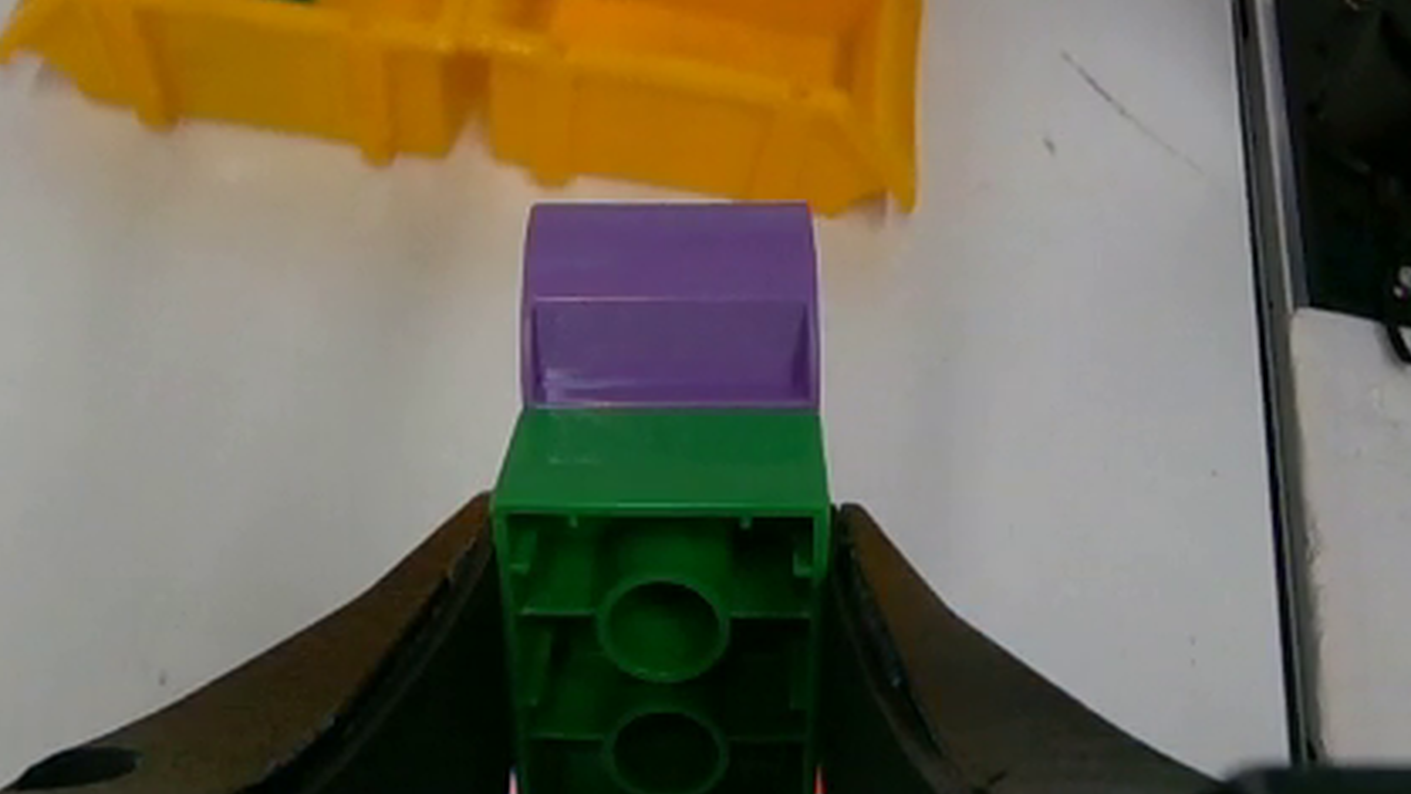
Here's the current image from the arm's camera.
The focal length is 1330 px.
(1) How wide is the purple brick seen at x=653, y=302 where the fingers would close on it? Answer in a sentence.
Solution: The width of the purple brick seen at x=653, y=302 is 3.1 centimetres.
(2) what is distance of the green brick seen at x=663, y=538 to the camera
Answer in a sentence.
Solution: The camera sees the green brick seen at x=663, y=538 at a depth of 12.7 centimetres.
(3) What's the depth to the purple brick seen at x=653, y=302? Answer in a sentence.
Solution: From the viewpoint of this photo, the purple brick seen at x=653, y=302 is 14.0 centimetres away.
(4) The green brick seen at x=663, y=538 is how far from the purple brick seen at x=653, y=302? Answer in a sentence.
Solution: Measured in 3D, the distance from the purple brick seen at x=653, y=302 to the green brick seen at x=663, y=538 is 2.6 centimetres.
